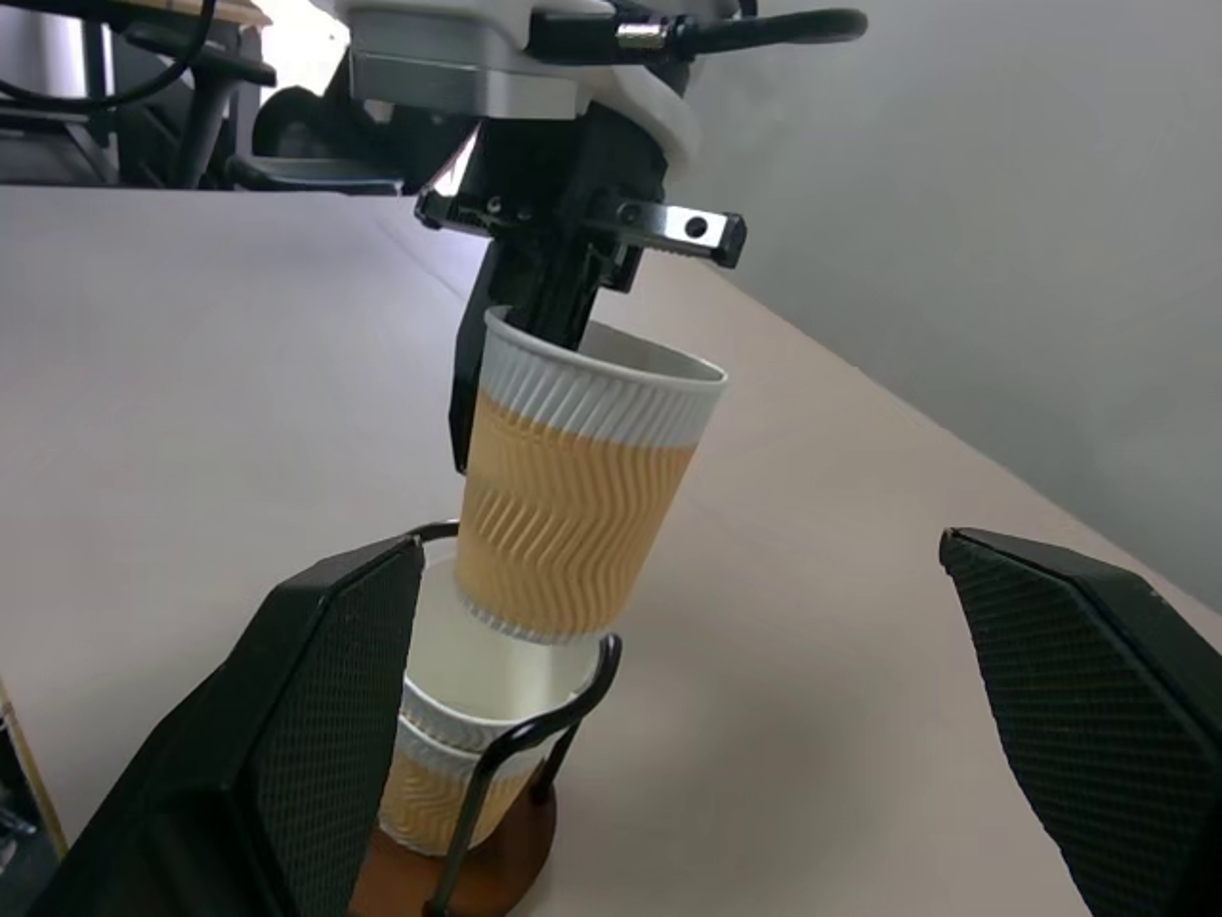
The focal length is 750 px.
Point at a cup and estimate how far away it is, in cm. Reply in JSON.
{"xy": [587, 434], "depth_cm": 19.5}
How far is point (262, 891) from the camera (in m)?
0.060
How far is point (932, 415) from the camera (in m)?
0.878
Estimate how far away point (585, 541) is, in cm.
21.3
